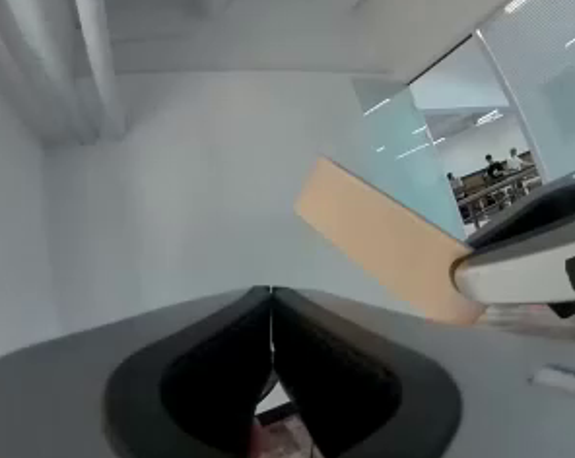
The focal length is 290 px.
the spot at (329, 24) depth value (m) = 2.26
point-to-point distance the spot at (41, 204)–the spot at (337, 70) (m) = 2.34
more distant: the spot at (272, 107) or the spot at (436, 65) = spot at (436, 65)
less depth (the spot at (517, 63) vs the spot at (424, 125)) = spot at (517, 63)
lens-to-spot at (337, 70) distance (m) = 2.21
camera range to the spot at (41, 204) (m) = 1.30
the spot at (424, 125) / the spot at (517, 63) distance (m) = 0.98
